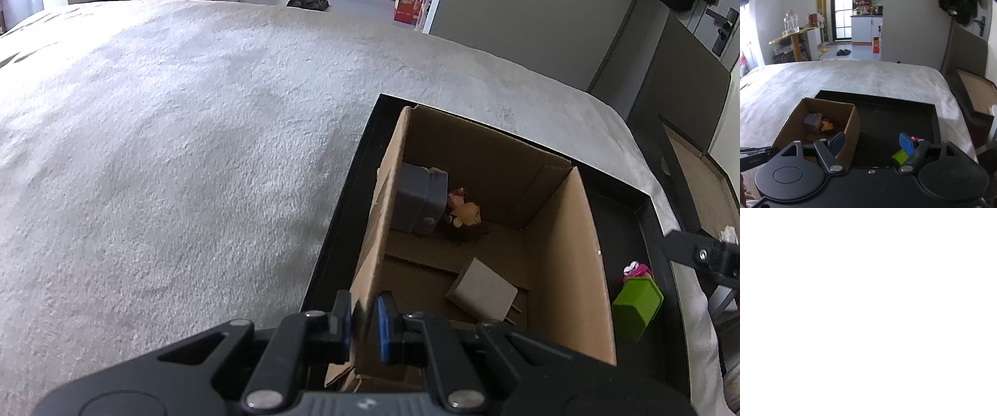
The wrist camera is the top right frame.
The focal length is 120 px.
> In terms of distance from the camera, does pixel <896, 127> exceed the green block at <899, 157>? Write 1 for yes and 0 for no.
1
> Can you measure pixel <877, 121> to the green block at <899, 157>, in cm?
Somewhere around 13.9 centimeters.
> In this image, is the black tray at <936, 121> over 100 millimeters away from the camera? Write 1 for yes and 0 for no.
1
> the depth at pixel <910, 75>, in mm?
554 millimeters.
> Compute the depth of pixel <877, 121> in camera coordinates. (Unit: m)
Close to 0.338 meters.
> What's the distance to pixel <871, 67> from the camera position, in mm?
It's 628 millimeters away.
